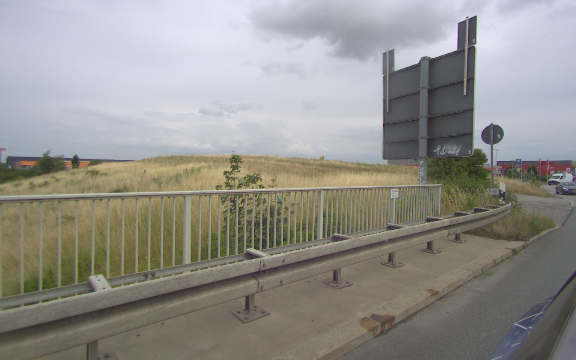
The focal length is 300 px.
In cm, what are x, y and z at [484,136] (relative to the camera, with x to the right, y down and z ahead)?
(629, -122, 936)

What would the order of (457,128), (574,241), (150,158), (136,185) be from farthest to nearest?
(150,158), (136,185), (457,128), (574,241)

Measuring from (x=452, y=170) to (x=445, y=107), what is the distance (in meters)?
6.72

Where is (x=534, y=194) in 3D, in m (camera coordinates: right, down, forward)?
(20.25, 1.40, 24.07)

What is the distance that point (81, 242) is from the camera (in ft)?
50.0

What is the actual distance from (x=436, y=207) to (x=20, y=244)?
20492mm

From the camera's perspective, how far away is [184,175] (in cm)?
2721

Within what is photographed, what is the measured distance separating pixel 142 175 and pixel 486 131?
29797 mm

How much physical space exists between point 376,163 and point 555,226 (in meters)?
36.0

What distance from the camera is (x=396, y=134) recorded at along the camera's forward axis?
12245mm

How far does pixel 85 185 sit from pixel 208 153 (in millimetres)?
27908

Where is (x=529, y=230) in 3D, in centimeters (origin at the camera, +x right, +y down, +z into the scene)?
(573, 122, 694)

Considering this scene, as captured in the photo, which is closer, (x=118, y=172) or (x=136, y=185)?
(x=136, y=185)

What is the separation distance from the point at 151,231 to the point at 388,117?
11.6 m

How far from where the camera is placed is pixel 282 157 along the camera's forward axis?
5576 centimetres

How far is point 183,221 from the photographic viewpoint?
13.5 meters

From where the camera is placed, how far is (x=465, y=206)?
787 centimetres

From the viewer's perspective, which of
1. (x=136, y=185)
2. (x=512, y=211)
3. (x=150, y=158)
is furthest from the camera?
(x=150, y=158)

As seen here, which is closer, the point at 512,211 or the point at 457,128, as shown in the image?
the point at 512,211

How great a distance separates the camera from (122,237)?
14.3 m

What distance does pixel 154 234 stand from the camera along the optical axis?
523 inches

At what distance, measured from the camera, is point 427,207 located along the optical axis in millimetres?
7373

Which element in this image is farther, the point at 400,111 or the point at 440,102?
the point at 400,111
